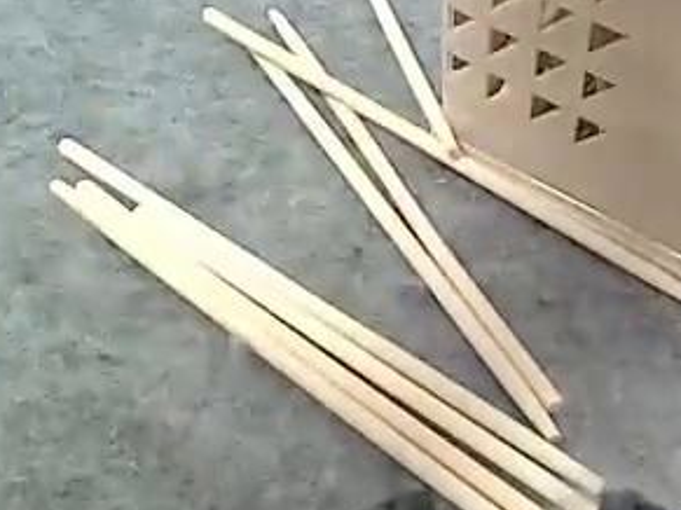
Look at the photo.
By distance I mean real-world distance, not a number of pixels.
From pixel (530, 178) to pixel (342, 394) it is 9.7 centimetres.
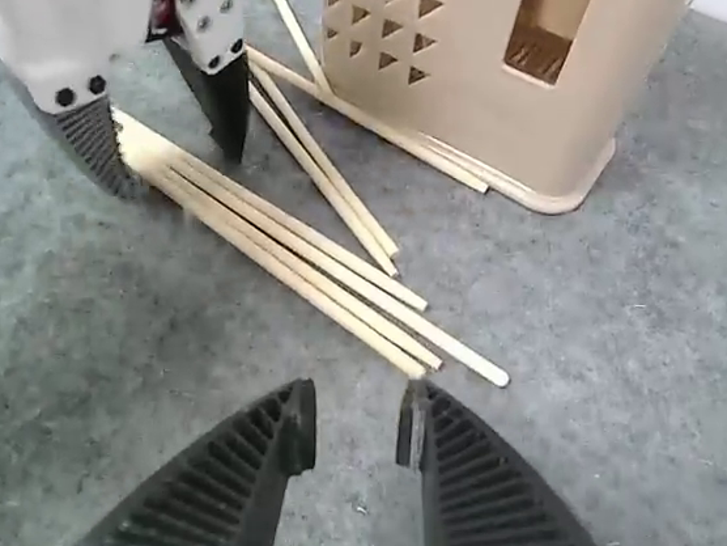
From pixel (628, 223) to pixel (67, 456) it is 23.9 centimetres.
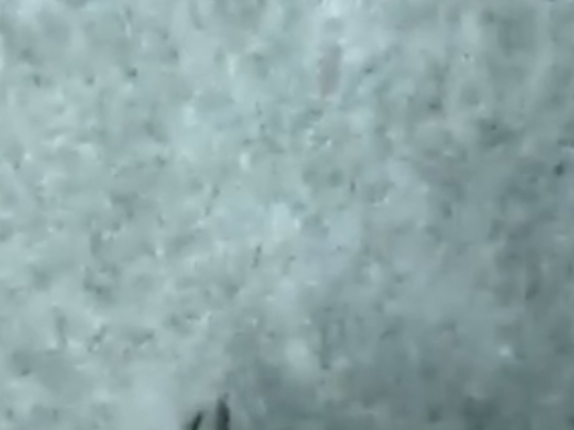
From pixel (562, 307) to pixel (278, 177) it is 5.2 centimetres.
